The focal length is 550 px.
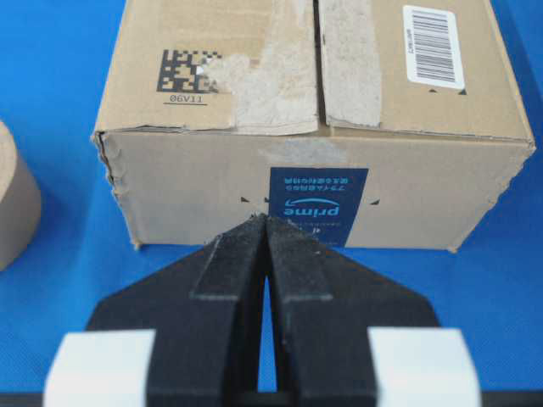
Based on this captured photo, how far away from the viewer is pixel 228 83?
0.28 m

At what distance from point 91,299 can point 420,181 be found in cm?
19.8

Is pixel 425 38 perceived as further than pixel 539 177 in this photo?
No

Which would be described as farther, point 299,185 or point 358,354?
point 299,185

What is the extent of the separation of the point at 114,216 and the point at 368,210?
0.524 feet

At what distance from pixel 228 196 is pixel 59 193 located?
0.13 metres

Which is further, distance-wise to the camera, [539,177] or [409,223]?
[539,177]

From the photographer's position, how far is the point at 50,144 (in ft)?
1.24

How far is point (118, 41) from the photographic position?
11.56 inches

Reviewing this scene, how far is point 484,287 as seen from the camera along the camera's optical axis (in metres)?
0.34

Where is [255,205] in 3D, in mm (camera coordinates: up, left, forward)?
(3, 7, 309)

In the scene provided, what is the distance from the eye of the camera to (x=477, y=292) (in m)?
0.34

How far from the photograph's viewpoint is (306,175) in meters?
0.29

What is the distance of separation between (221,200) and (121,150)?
0.06 metres

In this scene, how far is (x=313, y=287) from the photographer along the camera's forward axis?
87 mm

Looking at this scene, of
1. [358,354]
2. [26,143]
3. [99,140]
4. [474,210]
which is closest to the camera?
[358,354]

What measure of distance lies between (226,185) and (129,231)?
0.07 metres

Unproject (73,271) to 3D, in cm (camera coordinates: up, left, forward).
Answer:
(-3.7, 11.7, 33.1)

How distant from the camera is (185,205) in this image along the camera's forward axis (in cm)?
31.0

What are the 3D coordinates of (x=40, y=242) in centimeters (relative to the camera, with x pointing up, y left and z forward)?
(-2.0, 14.1, 34.1)

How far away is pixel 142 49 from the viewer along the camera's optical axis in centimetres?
28.9

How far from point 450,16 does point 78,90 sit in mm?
259

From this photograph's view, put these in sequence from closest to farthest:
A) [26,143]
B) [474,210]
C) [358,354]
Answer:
[358,354], [474,210], [26,143]
